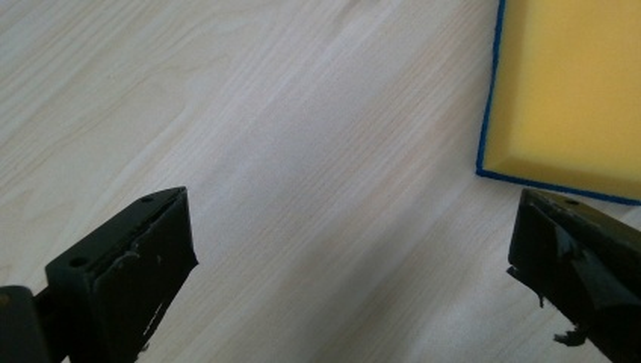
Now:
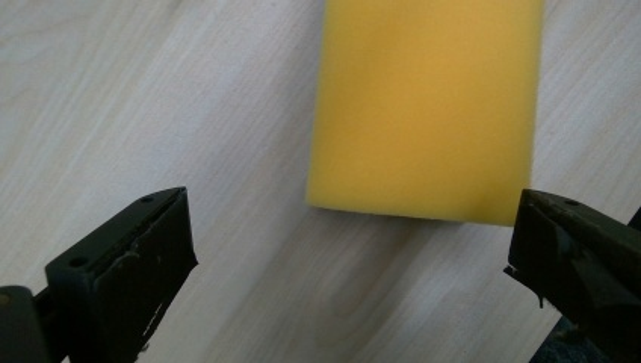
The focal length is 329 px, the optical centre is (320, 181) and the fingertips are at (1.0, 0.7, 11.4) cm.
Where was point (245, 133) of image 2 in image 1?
[413, 109]
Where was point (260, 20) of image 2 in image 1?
[434, 14]
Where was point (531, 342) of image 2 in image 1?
out of view
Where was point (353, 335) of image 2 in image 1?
[510, 308]
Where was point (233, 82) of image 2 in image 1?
[406, 65]
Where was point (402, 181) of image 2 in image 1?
[605, 143]
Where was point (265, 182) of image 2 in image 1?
[430, 152]
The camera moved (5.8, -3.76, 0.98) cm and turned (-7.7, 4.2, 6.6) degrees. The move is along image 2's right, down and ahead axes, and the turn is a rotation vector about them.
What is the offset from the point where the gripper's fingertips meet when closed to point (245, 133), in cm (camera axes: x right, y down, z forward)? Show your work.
Match in image 1: (413, 109)
Lens distortion: small
Without the rotation = (413, 109) rotated by (7.7, -4.2, -6.6) degrees = (379, 53)
Disparity in x = 379 - 245 = 134 px
Pixels from centre = 379 - 320 = 59 px
Depth = (focal length * move right - pixels from centre * move ahead) / disparity = (329 * 5.8 - 59 * 0.98) / 134 = (1908.2 - 57.82) / 134 = 1850.38 / 134 = 13.8 cm
Right of the camera = (x - centre x) * depth / focal length = (245 - 320) * 13.8 / 329 = -3.1 cm
Down from the camera = (y - centre y) * depth / focal length = (133 - 181) * 13.8 / 329 = -2.0 cm
Offset = (right, down, depth) - fingertips = (-3.1, -2.0, 13.8) - (1.0, 0.7, 11.4) = (-4.1, -2.7, 2.4) cm
Is that point where the fingertips would close? no
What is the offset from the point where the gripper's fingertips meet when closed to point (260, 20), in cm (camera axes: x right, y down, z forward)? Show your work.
Match in image 1: (434, 14)
Lens distortion: small
Without the rotation = (434, 14) rotated by (7.7, -4.2, -6.6) degrees = (392, -53)
Disparity in x = 392 - 260 = 132 px
Pixels from centre = 392 - 320 = 72 px
Depth = (focal length * move right - pixels from centre * move ahead) / disparity = (329 * 5.8 - 72 * 0.98) / 132 = (1908.2 - 70.56) / 132 = 1837.64 / 132 = 13.9 cm
Right of the camera = (x - centre x) * depth / focal length = (260 - 320) * 13.9 / 329 = -2.5 cm
Down from the camera = (y - centre y) * depth / focal length = (20 - 181) * 13.9 / 329 = -6.8 cm
Offset = (right, down, depth) - fingertips = (-2.5, -6.8, 13.9) - (1.0, 0.7, 11.4) = (-3.5, -7.5, 2.5) cm
Is that point where the fingertips would close? no
